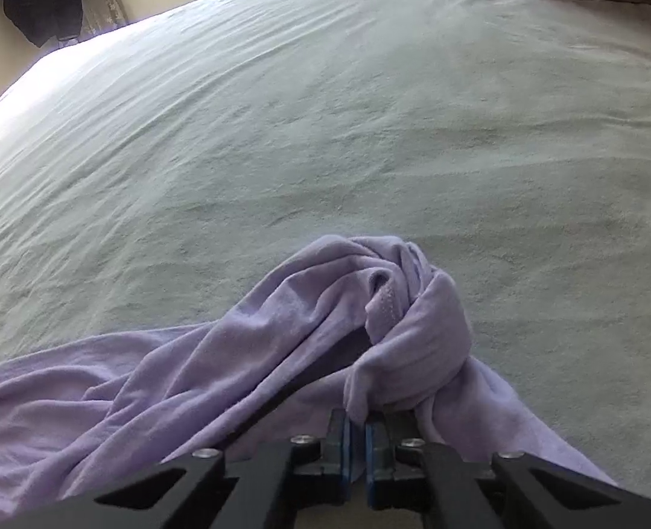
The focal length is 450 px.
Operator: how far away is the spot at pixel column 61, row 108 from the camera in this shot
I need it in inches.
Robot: approximately 27.9 inches
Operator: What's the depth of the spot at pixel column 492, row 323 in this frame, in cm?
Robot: approximately 19.7 centimeters
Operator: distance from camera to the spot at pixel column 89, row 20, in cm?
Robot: approximately 194.5 centimeters
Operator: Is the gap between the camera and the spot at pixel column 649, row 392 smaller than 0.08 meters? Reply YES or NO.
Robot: NO
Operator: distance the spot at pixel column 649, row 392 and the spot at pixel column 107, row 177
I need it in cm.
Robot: approximately 46.3 centimeters
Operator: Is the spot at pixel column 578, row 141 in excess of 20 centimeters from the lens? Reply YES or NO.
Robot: YES
